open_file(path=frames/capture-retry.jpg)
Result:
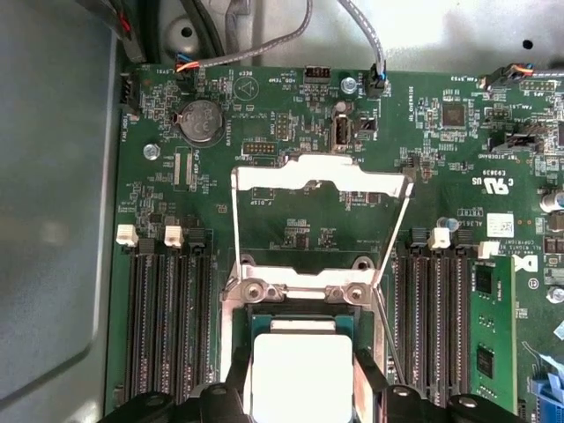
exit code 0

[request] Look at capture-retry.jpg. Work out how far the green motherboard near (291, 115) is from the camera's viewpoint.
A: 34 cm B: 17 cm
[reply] B
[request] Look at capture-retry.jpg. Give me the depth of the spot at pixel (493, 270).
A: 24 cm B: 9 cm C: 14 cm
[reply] C
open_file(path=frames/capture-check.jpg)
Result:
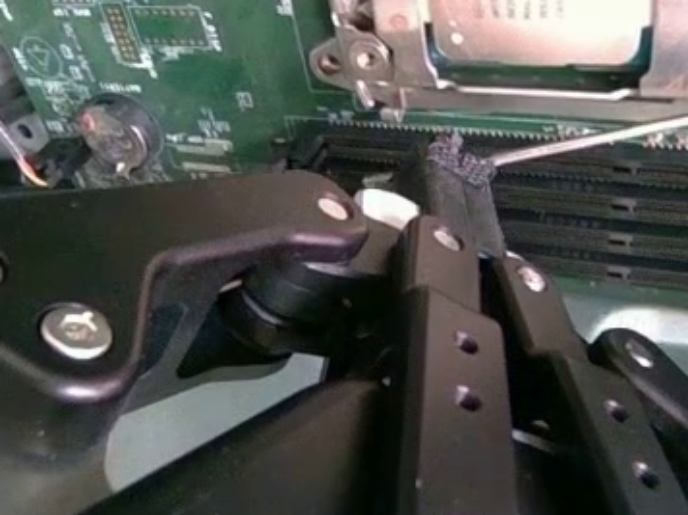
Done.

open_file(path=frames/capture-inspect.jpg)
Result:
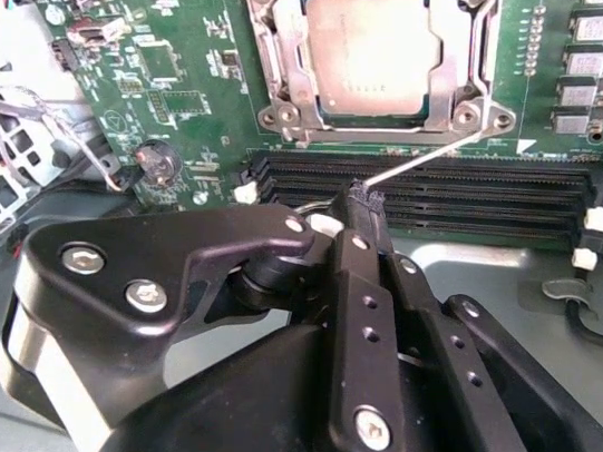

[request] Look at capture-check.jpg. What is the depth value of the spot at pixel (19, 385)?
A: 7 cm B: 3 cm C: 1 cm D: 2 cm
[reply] A
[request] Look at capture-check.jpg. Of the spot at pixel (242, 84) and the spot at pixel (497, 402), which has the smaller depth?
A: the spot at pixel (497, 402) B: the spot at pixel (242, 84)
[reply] A
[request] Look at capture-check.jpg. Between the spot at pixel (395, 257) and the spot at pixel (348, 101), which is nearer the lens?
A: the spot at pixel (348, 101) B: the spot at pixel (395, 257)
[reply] B
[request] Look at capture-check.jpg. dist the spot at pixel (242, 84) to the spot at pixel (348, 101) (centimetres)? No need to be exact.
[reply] 3 cm
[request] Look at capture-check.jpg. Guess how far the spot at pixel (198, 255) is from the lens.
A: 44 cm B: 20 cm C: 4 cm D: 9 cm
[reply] D
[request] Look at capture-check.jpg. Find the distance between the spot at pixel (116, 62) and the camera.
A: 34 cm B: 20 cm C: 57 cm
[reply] B
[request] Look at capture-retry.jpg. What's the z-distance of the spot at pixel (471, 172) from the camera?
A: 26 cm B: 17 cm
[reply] B
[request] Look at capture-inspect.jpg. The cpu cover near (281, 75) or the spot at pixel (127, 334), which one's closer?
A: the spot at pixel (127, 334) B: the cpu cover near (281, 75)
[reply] A
